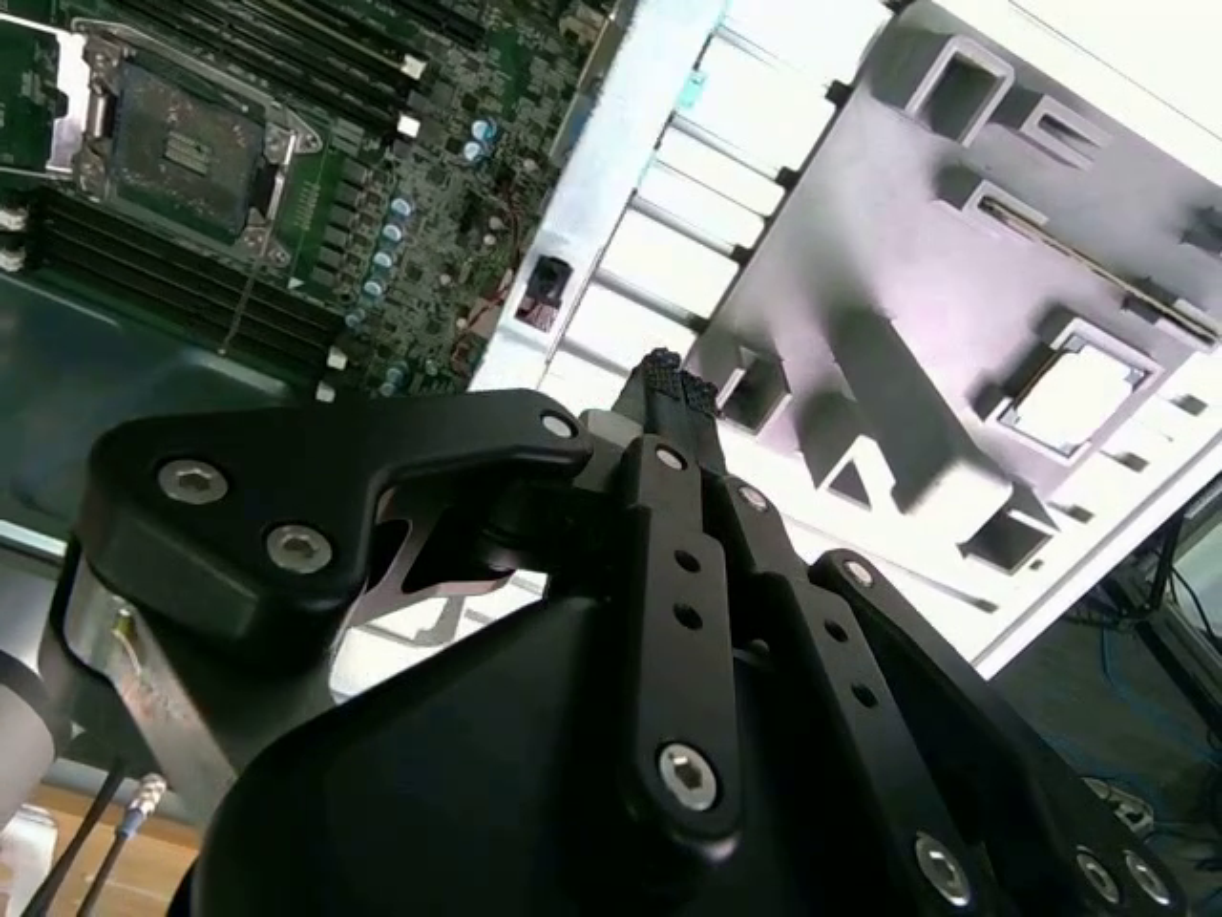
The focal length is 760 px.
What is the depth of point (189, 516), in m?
0.070
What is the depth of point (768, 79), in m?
0.318
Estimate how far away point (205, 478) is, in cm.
7.5
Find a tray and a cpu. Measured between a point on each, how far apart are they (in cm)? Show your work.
Tray: pixel (900, 287), depth ≈ 35.9 cm
Cpu: pixel (1077, 392), depth ≈ 36.6 cm
Gap across the image ≈ 10.3 cm
Depth gap = 36.6 - 35.9 = 0.7 cm
Total distance = √(gap across the image² + depth gap²) = √(10.3² + 0.7²) = 10.3 cm
